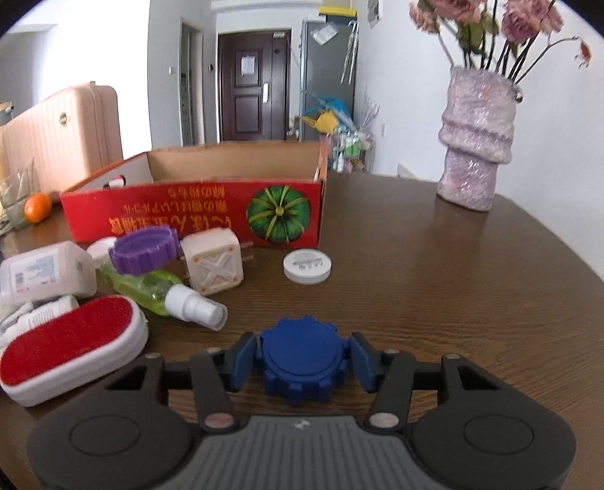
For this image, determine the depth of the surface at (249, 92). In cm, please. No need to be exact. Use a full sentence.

The estimated depth of the surface at (249, 92) from the camera is 382 centimetres.

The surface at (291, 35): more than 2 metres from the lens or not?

Yep

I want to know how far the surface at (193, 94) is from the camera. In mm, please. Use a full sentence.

The depth of the surface at (193, 94) is 3138 millimetres.

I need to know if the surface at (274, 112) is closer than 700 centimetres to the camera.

Yep

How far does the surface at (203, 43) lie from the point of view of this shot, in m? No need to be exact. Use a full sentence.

In camera coordinates, the surface at (203, 43) has a depth of 2.83 metres.

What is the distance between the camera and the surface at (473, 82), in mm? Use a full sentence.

Along the camera's viewing axis, the surface at (473, 82) is 295 millimetres out.

